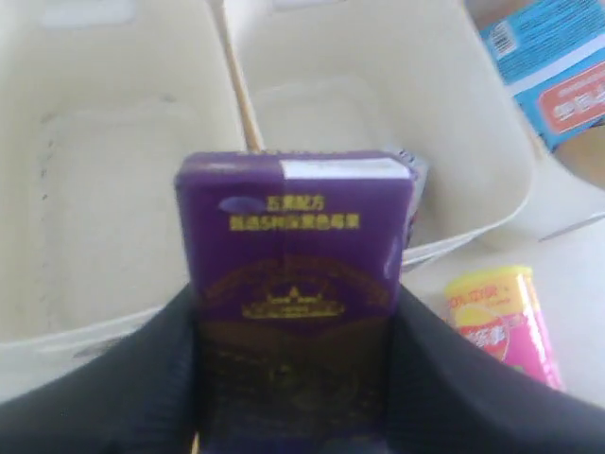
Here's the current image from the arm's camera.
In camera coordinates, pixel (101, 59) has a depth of 39.9 cm.
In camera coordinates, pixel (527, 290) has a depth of 36.7 cm.
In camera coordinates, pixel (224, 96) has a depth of 33.3 cm.
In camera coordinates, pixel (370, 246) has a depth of 9.1 cm.
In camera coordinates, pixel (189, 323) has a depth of 9.6 cm.
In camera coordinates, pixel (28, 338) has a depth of 36.6 cm.
